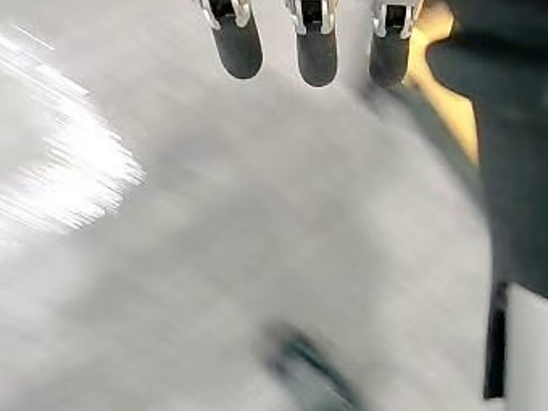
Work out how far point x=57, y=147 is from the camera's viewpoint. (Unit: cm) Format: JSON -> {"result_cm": 57.9}
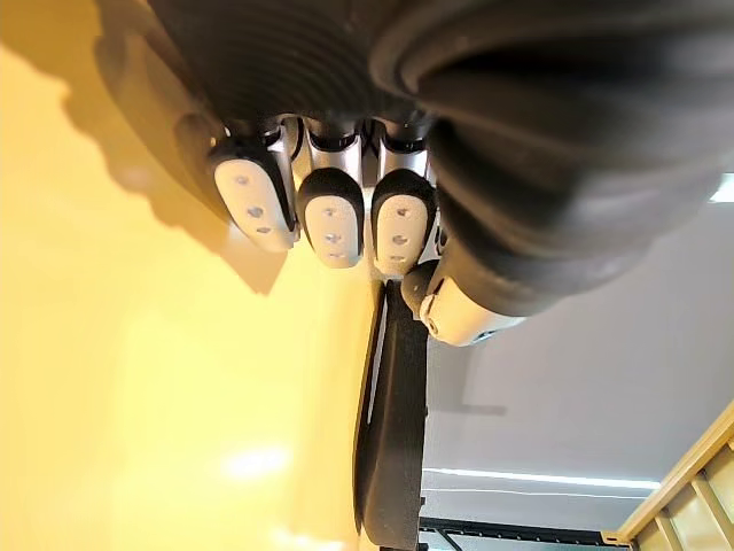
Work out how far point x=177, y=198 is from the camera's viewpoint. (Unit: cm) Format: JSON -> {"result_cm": 9.0}
